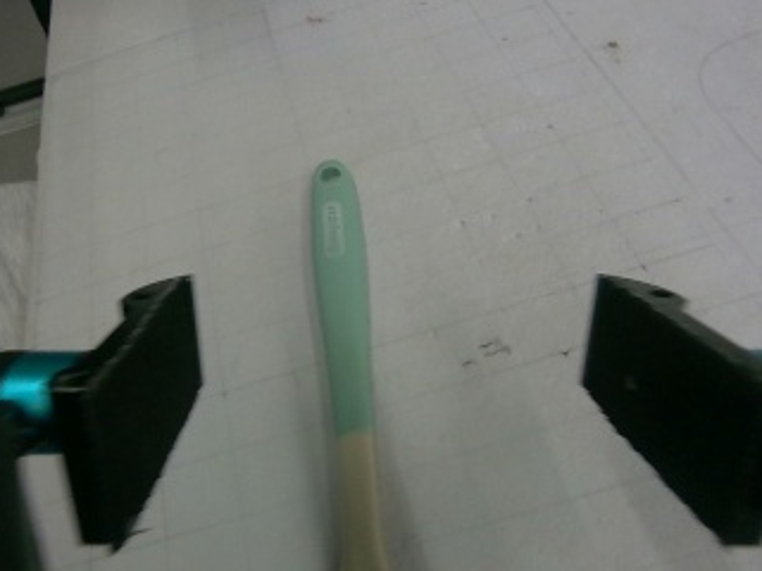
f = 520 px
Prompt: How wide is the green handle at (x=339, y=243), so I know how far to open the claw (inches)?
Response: 0.7 in

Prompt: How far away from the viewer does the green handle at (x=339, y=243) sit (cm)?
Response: 18.4 cm

